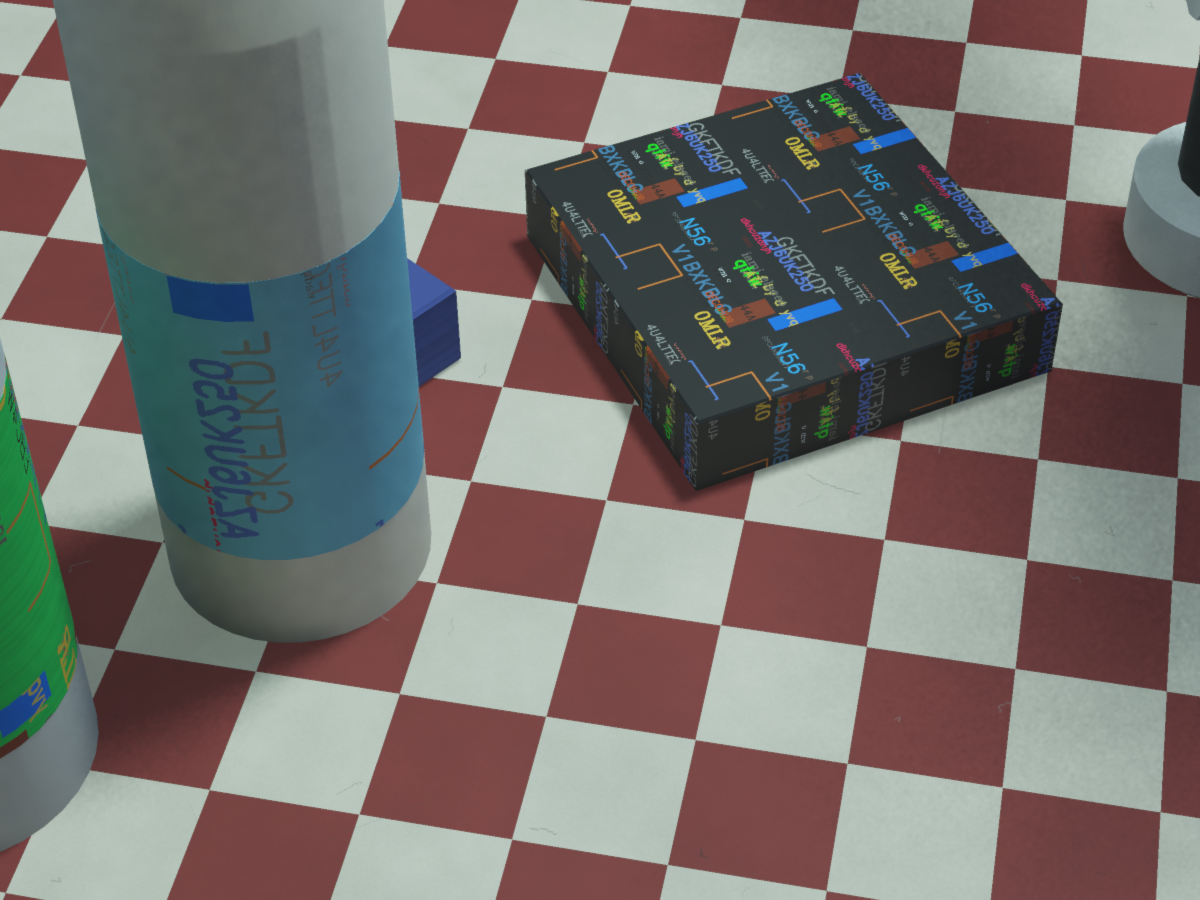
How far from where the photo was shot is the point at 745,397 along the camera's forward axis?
31.81 inches

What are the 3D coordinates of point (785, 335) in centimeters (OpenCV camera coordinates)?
(6.4, -3.9, 82.9)

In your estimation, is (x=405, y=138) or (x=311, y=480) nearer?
(x=311, y=480)

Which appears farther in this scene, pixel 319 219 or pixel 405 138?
pixel 405 138

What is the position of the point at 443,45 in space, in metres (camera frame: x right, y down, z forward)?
(-0.065, -0.169, 1.006)

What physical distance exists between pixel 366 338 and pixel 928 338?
21.9cm

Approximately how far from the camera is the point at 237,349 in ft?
2.253

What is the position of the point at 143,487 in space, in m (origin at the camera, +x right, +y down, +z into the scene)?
(-0.157, 0.013, 0.829)

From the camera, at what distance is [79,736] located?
0.731m

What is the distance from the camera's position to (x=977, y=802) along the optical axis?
732mm

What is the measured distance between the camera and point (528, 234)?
0.916 m

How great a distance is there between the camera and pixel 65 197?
93.9cm

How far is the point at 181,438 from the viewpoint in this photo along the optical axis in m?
0.722

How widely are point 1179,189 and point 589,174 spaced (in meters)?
0.216

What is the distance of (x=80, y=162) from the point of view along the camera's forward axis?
95.4 cm

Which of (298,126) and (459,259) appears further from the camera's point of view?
(459,259)

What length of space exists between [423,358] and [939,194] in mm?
198

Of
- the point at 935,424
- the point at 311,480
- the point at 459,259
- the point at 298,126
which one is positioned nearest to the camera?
the point at 298,126

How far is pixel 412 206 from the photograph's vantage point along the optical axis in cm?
93.3

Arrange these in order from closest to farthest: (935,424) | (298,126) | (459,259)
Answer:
(298,126)
(935,424)
(459,259)

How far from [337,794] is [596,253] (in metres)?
0.229

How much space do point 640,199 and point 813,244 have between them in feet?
0.219

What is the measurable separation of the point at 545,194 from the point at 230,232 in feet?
0.802
